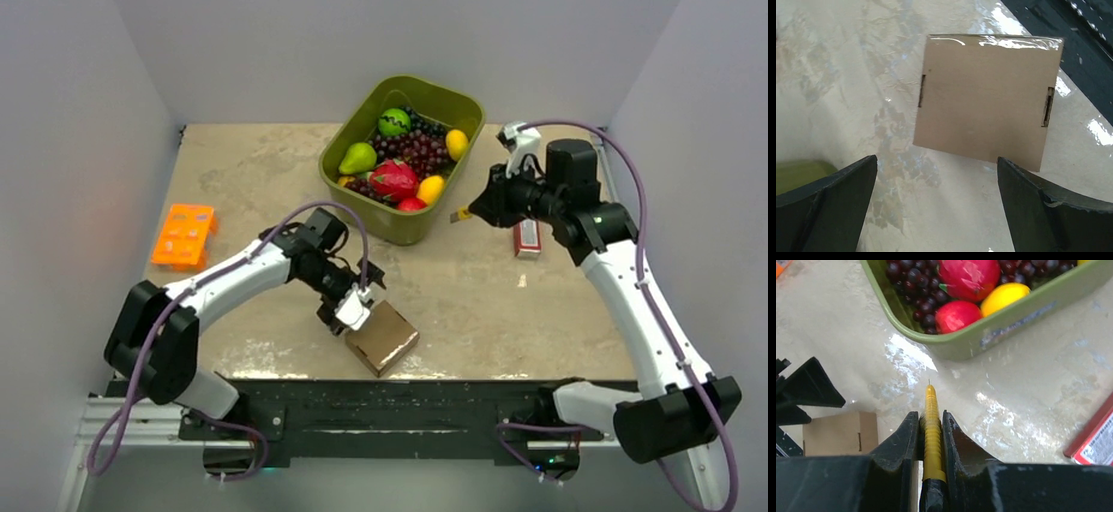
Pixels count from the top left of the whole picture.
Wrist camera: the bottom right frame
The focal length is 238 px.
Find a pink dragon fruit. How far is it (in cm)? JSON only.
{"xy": [968, 266], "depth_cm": 33.7}
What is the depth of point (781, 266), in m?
0.55
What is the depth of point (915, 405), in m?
0.44
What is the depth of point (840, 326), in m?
0.50
